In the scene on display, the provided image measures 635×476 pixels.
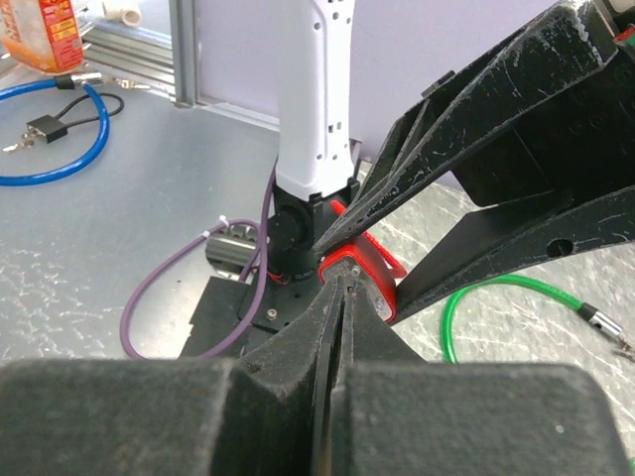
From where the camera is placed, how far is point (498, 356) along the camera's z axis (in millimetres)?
510

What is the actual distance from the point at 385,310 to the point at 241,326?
0.28m

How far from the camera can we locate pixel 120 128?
65.4cm

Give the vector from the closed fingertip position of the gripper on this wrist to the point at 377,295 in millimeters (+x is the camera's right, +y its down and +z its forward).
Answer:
(13, 4, 13)

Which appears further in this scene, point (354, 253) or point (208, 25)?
point (208, 25)

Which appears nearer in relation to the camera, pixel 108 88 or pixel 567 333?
pixel 567 333

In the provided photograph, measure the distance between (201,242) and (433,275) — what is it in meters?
0.42

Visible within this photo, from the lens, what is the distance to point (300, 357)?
0.08m

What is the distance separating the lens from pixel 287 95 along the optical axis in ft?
1.22

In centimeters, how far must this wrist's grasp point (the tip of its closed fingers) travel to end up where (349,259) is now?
1.7

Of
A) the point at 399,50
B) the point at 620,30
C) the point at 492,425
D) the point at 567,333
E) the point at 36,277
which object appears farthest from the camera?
the point at 399,50

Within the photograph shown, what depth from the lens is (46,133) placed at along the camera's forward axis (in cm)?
60.0

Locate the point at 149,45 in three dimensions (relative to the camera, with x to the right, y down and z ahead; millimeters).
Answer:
(-307, -355, 821)

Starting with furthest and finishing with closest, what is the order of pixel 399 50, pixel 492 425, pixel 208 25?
pixel 208 25, pixel 399 50, pixel 492 425

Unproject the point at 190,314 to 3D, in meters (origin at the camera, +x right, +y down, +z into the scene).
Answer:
(-0.134, 0.082, 0.477)

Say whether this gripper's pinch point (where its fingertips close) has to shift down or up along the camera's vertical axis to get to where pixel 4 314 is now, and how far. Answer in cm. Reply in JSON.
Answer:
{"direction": "down", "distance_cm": 5.6}

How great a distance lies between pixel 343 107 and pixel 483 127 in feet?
0.83

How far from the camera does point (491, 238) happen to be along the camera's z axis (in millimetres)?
159

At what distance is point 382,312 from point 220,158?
1.758ft

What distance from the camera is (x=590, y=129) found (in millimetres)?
134

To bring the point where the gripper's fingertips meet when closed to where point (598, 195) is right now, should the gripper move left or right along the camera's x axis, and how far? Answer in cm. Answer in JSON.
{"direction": "right", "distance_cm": 8.1}

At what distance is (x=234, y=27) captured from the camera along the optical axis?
65.3 centimetres

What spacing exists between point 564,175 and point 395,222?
1.582 ft

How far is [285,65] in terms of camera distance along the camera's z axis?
0.36m

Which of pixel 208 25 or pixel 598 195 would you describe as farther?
pixel 208 25

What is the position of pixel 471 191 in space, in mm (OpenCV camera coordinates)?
(73, -22, 198)

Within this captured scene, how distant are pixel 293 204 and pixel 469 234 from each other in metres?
0.27
